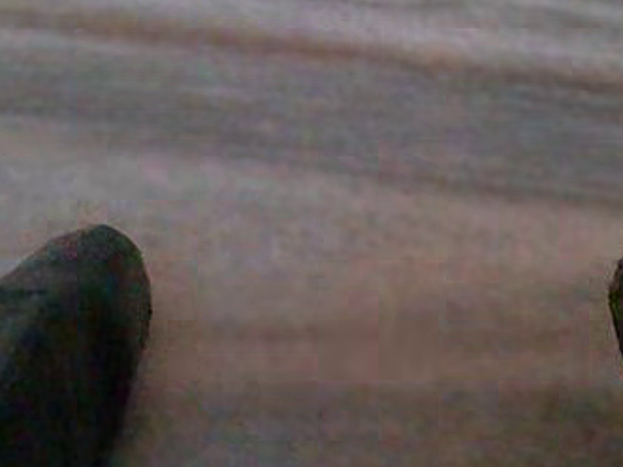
- Point column 597, row 46 is how far from the camera?
- Around 0.160 m
- quick check: point column 388, row 14 or point column 123, row 351 closer to cam?
- Point column 123, row 351
- If you measured straight from point column 123, row 351 to point column 388, row 14 with a ruler, what would you get?
- Around 0.097 m
- Let me know how far beyond point column 351, row 322 point column 486, row 196 sits along the viewing direction.
- Around 0.020 m
